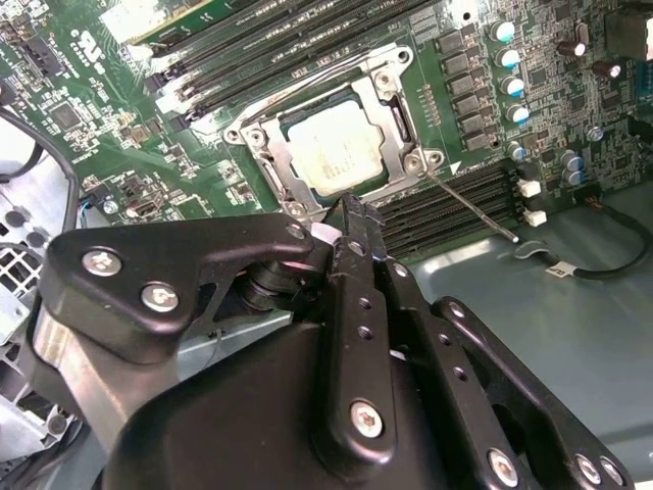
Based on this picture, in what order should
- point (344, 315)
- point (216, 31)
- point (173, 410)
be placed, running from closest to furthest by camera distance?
1. point (173, 410)
2. point (344, 315)
3. point (216, 31)

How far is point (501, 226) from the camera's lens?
241 mm

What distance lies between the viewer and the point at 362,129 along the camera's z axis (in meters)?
0.204

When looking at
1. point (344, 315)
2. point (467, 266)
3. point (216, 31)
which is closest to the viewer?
point (344, 315)

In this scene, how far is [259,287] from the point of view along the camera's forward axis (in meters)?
0.109

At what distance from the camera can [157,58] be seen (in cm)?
18.8

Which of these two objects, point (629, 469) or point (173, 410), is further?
point (629, 469)

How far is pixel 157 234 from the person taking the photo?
0.277 feet

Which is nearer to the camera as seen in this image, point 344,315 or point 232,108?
point 344,315

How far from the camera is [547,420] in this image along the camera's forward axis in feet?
0.280

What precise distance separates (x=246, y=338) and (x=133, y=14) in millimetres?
194

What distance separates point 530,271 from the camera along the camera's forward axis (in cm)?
22.1

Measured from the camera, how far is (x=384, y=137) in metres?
0.206

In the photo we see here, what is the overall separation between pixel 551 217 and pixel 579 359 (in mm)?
98

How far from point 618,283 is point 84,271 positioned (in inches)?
8.54

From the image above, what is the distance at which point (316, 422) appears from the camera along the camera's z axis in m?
0.065

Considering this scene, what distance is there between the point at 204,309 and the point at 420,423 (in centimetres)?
5.3

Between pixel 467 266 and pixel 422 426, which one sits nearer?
pixel 422 426

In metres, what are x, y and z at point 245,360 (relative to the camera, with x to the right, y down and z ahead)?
(-0.014, 0.021, 0.072)

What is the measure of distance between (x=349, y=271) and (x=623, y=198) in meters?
0.203

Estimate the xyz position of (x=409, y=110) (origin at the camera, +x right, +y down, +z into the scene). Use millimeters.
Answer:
(42, -65, 198)

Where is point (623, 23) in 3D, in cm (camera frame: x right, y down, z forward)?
(13.1, -9.6, 17.5)
